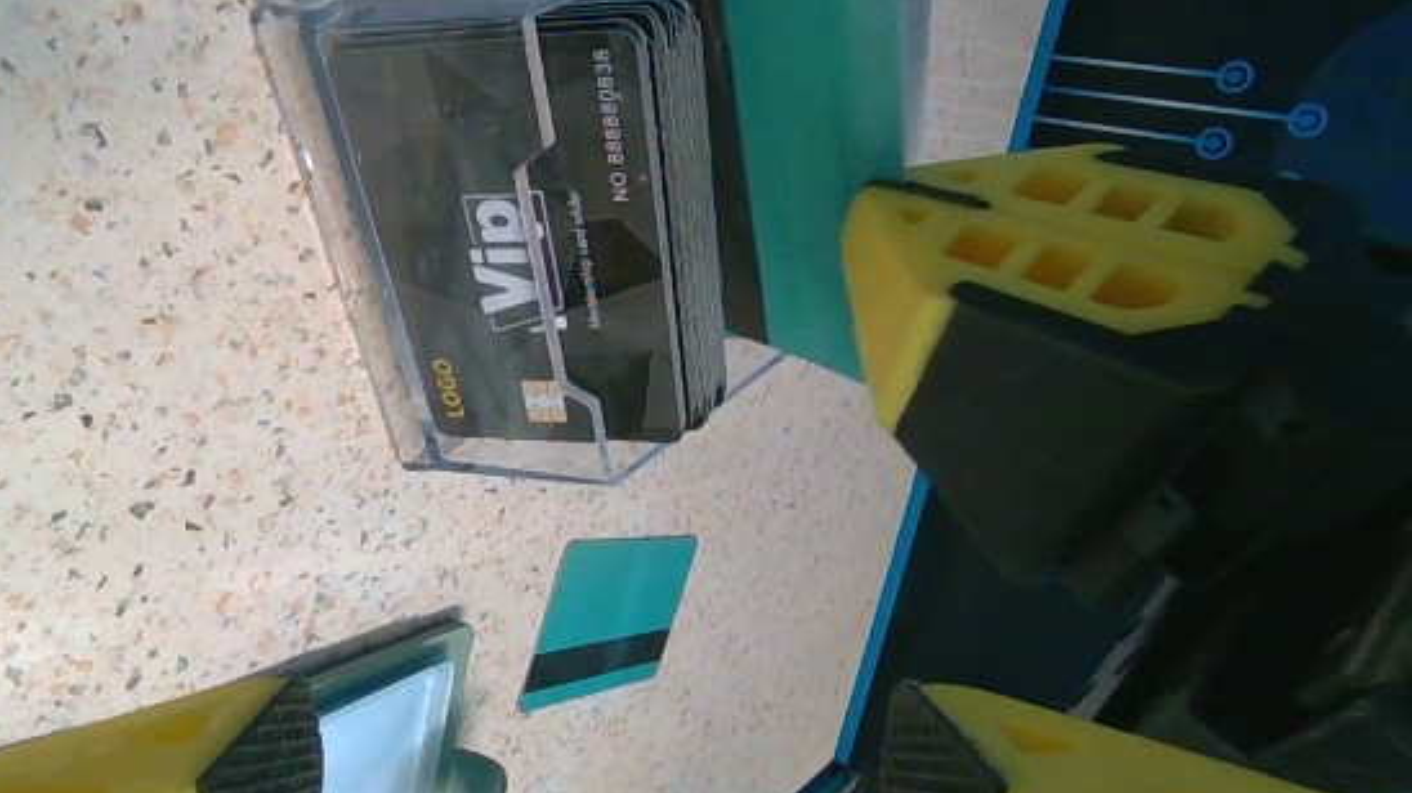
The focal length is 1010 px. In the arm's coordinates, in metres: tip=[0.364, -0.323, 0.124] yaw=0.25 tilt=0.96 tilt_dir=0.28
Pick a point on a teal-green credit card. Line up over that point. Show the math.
Teal-green credit card: pixel (619, 585)
Going straight down, the gripper lands at: (9, 407)
Error right in the image ≈ 0.161 m
Error up in the image ≈ -0.135 m
Image right, in the arm's axes = (cos(yaw), sin(yaw)) = (cos(0.25), sin(0.25)) = (0.969, 0.247)
Image up, in the arm's axes = (-sin(yaw), cos(yaw)) = (-0.247, 0.969)
Move = error right · image right + error up · image up = 0.161 · (0.969, 0.247) + (-0.135) · (-0.247, 0.969) = (0.189, -0.091) m
New position = tip + move = (0.364, -0.323) + (0.189, -0.091) = (0.553, -0.414) m
Length of the move = √(0.189² + (-0.091)²) = 0.210 m
Lined up before the move (within 0.02 m)? 0.210 ≥ 0.02, so no
